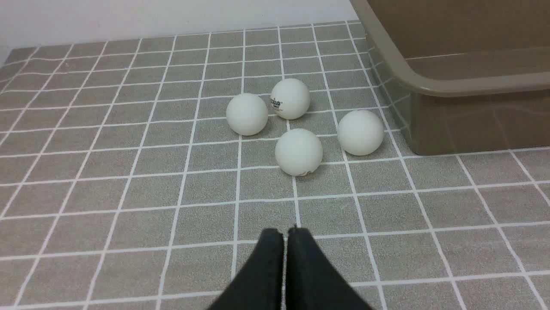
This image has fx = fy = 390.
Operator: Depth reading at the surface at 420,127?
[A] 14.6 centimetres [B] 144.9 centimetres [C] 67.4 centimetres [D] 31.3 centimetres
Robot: D
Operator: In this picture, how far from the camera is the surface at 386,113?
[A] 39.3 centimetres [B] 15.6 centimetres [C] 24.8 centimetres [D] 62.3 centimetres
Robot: A
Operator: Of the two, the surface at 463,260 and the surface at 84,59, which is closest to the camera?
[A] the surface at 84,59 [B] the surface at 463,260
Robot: B
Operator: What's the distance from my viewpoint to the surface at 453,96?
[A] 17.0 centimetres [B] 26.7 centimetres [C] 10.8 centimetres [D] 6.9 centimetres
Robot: B
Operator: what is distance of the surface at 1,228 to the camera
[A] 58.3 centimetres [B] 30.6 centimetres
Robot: B
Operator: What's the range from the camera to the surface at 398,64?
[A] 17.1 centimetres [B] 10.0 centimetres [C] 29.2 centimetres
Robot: C
